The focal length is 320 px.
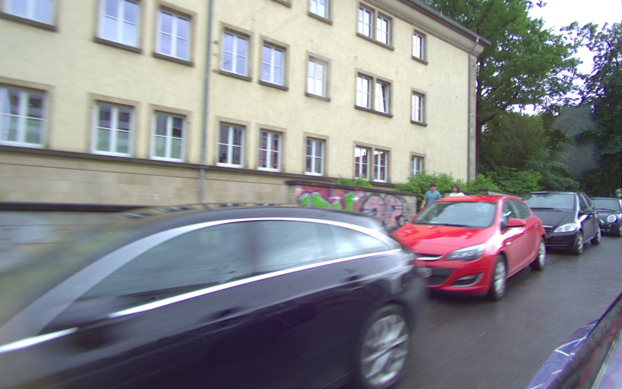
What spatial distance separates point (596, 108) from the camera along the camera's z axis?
1225 inches

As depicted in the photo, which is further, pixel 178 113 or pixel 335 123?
pixel 335 123

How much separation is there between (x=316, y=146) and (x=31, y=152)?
1188 cm

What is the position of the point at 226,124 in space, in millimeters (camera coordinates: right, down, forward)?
(-3550, -2814, 14290)

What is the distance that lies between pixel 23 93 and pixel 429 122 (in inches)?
769

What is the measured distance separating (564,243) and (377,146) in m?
10.8

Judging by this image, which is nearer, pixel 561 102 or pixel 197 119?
pixel 197 119

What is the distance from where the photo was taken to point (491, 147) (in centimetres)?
3261

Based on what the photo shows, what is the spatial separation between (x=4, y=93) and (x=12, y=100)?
2166 millimetres

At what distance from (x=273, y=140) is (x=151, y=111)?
5.37m

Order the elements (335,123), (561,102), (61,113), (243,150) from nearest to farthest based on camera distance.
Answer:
(61,113) → (243,150) → (335,123) → (561,102)

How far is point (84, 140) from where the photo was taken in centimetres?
1073

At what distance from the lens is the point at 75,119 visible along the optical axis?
10.6m

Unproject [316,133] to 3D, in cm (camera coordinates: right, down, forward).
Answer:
(49, -269, 1568)

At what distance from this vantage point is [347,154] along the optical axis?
16.7 m

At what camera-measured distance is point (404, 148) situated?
62.4 feet

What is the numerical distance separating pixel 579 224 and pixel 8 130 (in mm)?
16380

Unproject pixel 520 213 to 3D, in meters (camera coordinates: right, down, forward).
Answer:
(3.87, 0.40, 5.83)

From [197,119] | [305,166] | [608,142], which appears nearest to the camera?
[197,119]

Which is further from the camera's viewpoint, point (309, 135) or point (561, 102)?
point (561, 102)

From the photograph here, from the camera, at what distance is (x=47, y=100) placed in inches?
405

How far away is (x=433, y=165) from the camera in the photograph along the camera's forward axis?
20380 mm

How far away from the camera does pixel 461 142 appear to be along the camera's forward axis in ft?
72.3
